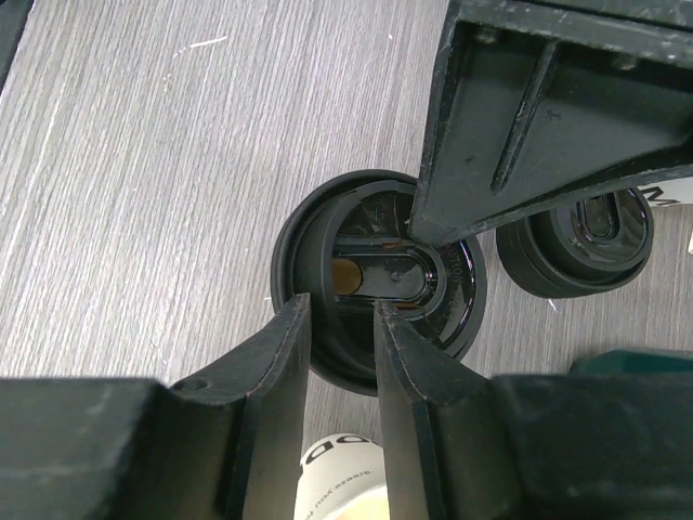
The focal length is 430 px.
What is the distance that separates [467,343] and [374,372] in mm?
46

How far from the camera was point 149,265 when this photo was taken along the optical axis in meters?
0.25

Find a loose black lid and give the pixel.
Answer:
[574, 238]

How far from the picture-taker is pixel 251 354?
3.67 inches

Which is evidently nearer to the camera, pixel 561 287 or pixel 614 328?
pixel 561 287

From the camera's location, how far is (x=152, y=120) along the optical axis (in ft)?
0.85

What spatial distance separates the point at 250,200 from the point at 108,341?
11.7 centimetres

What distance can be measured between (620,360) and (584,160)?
0.21 meters

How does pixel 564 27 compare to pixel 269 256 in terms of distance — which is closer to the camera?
pixel 564 27

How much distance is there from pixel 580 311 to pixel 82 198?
0.35 m

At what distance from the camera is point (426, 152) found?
0.410ft

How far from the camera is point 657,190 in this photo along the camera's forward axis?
12.03 inches

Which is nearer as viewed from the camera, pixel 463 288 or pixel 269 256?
pixel 463 288

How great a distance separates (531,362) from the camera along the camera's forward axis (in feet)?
0.99

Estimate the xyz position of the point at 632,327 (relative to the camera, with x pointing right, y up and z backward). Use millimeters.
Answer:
(221, -53, -325)

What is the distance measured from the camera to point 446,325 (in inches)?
6.56

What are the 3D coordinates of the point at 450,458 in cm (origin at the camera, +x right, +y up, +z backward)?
(1.3, -2.5, -5.2)

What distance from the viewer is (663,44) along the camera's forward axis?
7.8 cm
